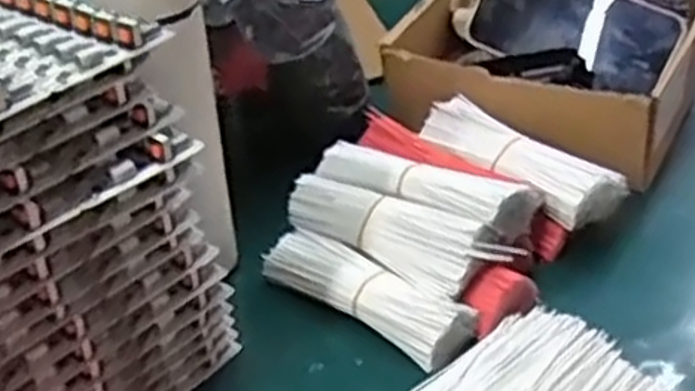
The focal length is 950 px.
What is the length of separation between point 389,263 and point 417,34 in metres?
0.242

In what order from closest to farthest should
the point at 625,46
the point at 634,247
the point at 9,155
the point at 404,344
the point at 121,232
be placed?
the point at 9,155 < the point at 121,232 < the point at 404,344 < the point at 634,247 < the point at 625,46

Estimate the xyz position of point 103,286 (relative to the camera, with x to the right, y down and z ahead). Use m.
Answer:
(-0.126, 0.047, 0.492)

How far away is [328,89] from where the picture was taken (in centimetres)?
72.0

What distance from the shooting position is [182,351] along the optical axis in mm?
553

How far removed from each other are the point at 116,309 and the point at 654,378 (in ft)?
1.006

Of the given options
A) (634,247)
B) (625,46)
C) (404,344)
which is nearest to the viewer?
(404,344)

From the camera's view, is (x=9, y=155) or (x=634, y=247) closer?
(x=9, y=155)

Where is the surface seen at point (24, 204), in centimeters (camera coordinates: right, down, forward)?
(-14.2, 0.4, 42.1)

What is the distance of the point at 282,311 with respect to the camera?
632 mm

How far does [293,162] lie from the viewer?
30.18 inches

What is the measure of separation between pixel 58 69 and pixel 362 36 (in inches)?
22.61

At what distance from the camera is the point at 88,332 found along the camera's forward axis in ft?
1.609

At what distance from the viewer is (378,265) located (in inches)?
24.50

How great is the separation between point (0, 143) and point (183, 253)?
0.142 meters

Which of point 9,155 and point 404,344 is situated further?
point 404,344

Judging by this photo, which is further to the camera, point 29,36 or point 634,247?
point 634,247

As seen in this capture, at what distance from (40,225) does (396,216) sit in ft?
0.842

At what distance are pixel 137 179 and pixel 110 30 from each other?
0.231 ft

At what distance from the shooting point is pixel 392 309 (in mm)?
583

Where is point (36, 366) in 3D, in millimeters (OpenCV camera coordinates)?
(-155, 85, 471)

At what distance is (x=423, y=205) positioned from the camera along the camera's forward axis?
612 millimetres

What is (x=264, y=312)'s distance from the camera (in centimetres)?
63.5
